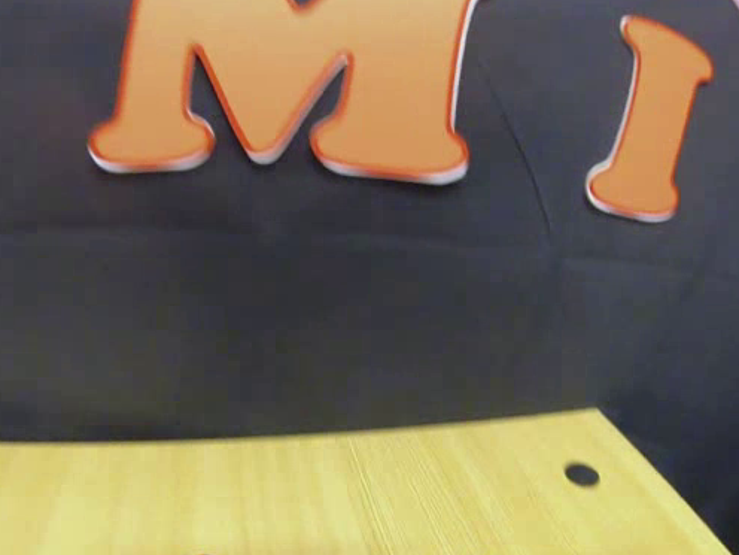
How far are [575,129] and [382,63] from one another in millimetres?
232

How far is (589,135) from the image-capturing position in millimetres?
502

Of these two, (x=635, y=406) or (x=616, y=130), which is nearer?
(x=616, y=130)

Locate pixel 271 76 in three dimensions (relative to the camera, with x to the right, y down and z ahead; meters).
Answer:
(-0.090, -0.229, 0.427)

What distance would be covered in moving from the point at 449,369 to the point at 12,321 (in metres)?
0.597

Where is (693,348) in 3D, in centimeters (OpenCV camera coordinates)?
(59.9, 11.1, 72.8)

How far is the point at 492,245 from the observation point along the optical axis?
567mm

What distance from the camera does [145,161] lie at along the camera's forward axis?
445mm

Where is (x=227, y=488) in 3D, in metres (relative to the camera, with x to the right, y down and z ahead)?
(-0.185, 0.302, 0.537)

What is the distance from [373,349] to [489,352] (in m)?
0.174

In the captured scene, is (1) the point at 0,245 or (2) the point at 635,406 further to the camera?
(2) the point at 635,406

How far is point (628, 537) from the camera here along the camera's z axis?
495mm

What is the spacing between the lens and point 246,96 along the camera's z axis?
17.03 inches

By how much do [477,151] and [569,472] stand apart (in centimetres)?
54.1

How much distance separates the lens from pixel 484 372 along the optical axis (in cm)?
67.8

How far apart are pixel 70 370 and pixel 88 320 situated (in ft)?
0.315

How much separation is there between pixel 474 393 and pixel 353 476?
0.778 feet

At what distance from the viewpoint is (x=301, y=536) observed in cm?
47.2

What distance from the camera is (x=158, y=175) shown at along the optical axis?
45.5 cm

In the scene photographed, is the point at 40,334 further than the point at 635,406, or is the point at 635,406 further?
the point at 635,406

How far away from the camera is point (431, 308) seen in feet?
1.963
